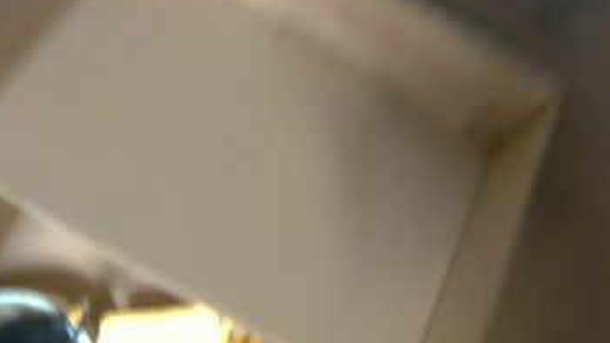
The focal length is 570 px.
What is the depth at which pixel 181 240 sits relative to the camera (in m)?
0.21

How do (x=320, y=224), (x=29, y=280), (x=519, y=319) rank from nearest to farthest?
(x=320, y=224)
(x=29, y=280)
(x=519, y=319)

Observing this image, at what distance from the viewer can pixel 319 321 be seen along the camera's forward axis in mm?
216

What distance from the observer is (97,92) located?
0.22 m

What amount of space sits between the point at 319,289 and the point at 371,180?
52 mm

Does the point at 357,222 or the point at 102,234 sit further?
the point at 357,222

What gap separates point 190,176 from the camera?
22.4cm

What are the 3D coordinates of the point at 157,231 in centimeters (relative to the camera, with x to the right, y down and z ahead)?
(-5.7, 2.3, 21.4)

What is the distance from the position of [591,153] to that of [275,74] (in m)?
0.21

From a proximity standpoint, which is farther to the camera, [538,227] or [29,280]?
[538,227]

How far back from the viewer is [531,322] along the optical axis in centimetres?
32.8

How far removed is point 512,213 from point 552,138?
143 millimetres

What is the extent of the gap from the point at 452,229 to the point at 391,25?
0.289 feet

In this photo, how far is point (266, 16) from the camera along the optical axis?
0.834ft

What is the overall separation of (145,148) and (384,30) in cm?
10.9

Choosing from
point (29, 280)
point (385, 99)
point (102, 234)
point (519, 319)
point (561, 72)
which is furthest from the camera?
point (561, 72)

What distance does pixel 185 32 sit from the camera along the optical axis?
242 millimetres

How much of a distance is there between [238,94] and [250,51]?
0.02 meters

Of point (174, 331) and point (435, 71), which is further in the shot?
point (174, 331)

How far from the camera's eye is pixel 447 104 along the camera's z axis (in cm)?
25.7

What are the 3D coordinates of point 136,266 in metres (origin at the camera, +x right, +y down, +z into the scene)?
(-0.064, 0.036, 0.209)

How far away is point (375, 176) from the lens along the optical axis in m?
0.24

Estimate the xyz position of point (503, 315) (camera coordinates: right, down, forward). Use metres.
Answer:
(0.111, 0.082, 0.326)
